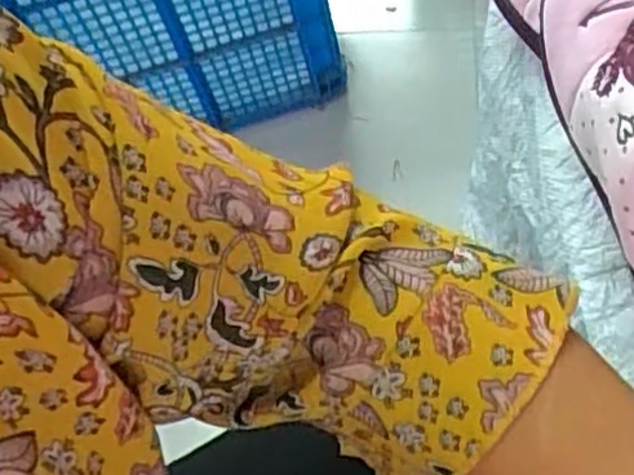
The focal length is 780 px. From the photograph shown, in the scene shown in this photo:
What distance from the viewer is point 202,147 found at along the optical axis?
0.272m

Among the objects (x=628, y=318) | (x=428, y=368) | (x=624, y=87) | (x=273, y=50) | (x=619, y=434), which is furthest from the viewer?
(x=273, y=50)

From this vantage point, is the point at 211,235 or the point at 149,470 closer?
the point at 211,235

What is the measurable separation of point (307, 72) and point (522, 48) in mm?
655

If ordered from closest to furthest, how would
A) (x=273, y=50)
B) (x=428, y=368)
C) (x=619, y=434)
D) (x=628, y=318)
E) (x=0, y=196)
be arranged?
1. (x=0, y=196)
2. (x=619, y=434)
3. (x=428, y=368)
4. (x=628, y=318)
5. (x=273, y=50)

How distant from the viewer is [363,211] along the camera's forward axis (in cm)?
30.5

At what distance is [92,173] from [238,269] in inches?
2.28

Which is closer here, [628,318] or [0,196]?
[0,196]

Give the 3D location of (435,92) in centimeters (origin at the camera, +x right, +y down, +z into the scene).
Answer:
(19.6, -24.0, 127.2)

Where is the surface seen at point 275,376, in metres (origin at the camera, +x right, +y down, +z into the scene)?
(-0.014, 0.052, 0.312)

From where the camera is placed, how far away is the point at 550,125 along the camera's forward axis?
42.7 cm

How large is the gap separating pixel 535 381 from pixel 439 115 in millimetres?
1088

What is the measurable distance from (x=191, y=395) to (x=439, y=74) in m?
1.035

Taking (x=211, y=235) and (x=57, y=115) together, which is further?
(x=211, y=235)

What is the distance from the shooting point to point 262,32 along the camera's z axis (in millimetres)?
1029

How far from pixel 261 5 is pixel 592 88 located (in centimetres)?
72.8

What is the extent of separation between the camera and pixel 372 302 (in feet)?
0.926

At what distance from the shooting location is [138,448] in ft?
0.916

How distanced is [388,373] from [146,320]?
8.3 centimetres

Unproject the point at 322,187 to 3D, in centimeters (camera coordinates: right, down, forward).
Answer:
(0.3, -1.9, 29.8)

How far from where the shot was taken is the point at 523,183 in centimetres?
47.3

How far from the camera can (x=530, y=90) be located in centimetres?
45.8

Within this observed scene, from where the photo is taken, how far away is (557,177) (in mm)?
416
